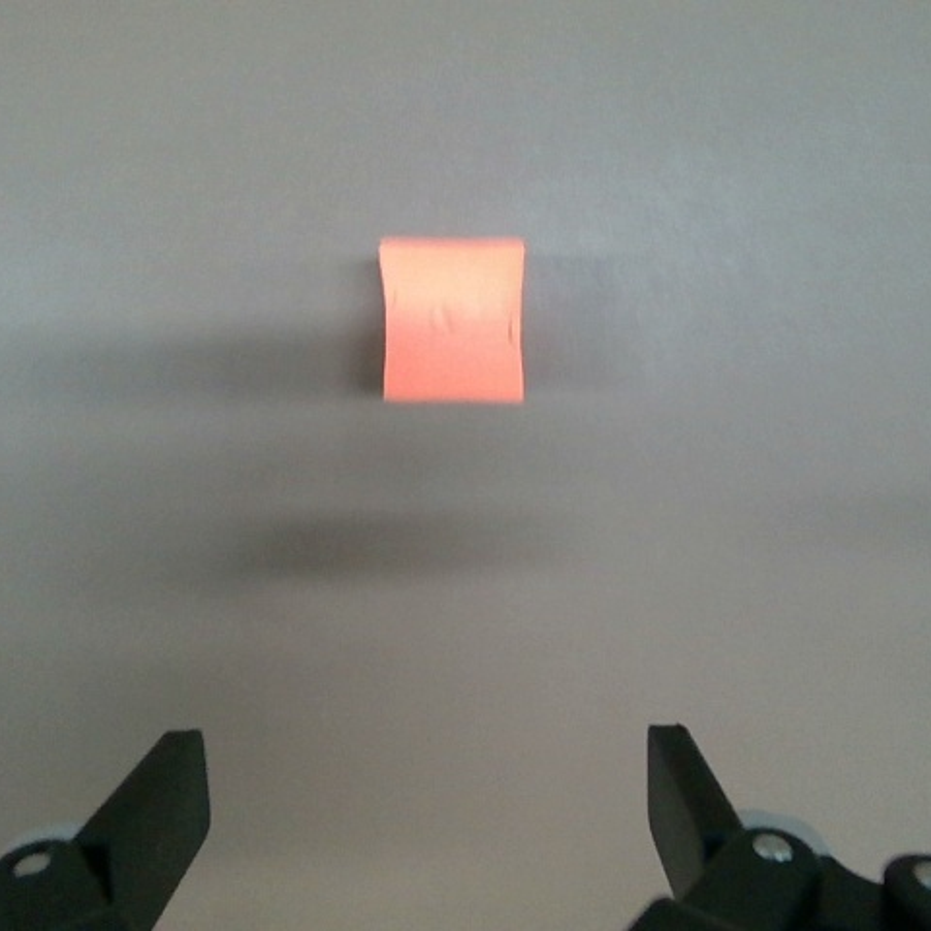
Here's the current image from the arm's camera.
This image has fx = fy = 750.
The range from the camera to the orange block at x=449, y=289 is 0.326 m.
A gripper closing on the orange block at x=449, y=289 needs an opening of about 0.058 m.
